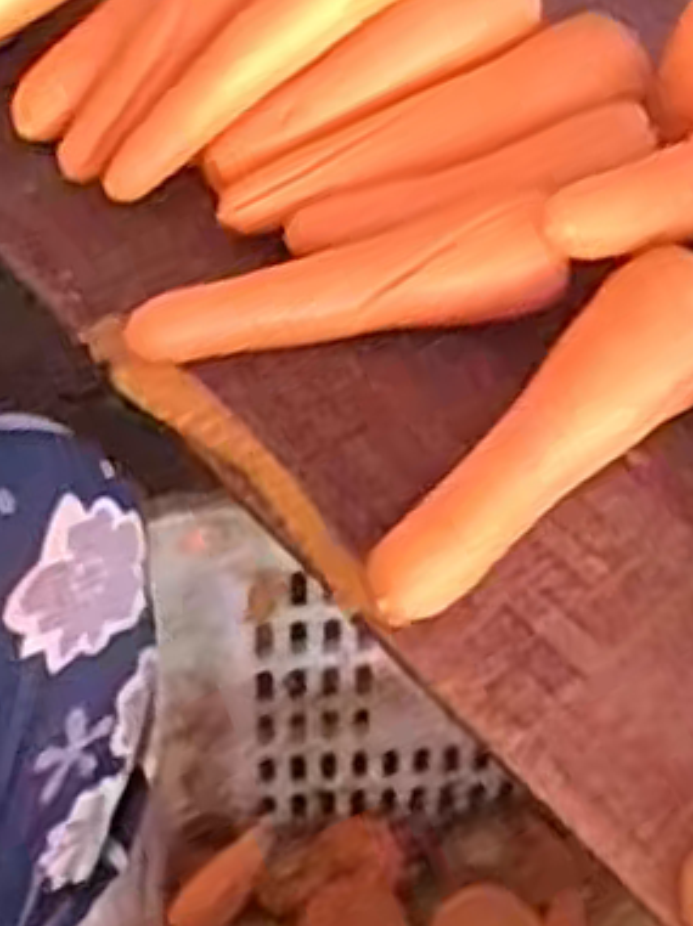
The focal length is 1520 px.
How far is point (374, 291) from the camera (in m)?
0.601
